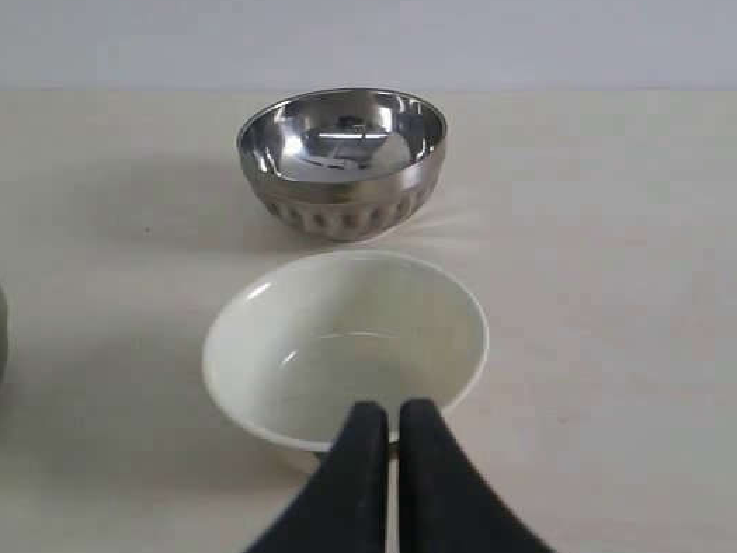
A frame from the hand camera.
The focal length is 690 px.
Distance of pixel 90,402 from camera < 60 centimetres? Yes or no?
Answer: Yes.
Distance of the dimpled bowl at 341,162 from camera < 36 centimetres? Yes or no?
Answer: No.
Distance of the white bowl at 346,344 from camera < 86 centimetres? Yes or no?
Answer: Yes.
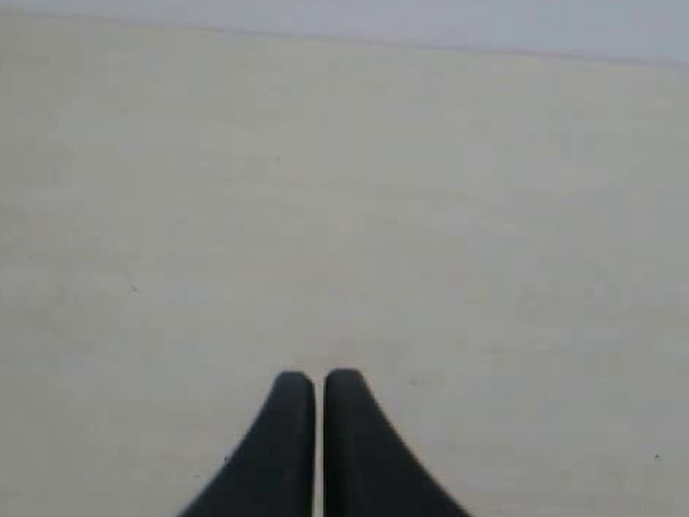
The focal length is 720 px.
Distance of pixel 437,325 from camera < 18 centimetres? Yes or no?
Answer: No.
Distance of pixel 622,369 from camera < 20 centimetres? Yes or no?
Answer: No.
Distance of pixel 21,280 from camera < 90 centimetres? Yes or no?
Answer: Yes.
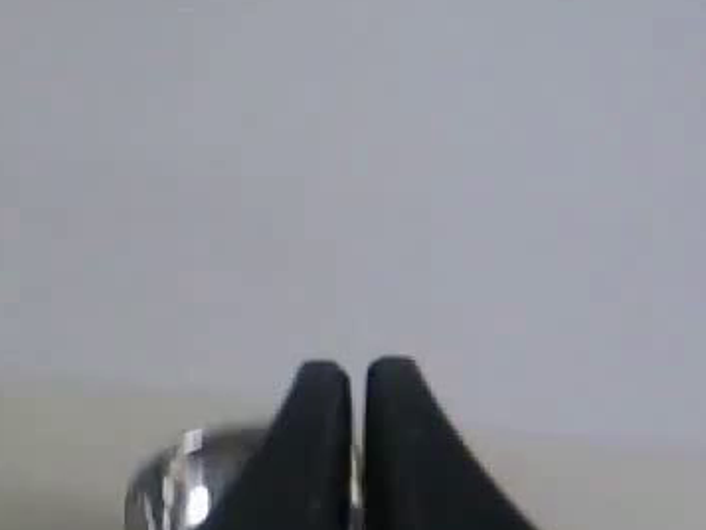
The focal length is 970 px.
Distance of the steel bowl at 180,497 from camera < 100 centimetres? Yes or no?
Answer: Yes.
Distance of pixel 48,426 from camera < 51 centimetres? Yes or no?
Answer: No.
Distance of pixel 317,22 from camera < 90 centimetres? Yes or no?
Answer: Yes.
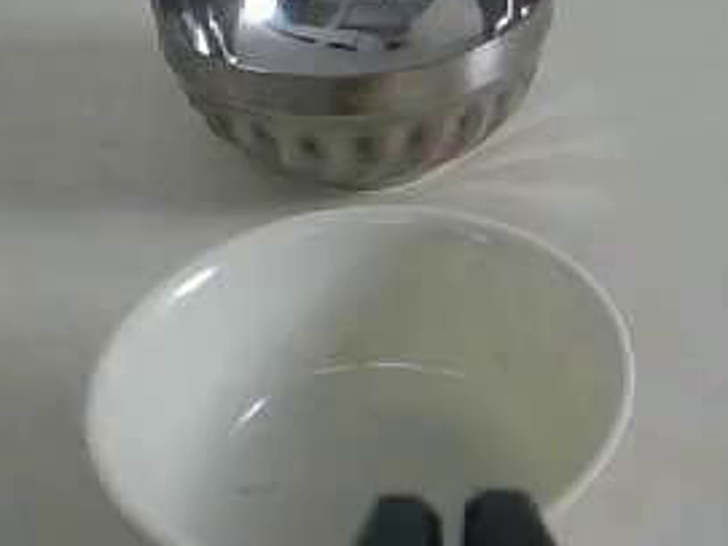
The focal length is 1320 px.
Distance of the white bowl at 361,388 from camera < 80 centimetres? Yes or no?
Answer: Yes.
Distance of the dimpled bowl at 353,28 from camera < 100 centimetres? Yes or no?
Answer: Yes.
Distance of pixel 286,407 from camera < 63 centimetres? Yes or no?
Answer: Yes.
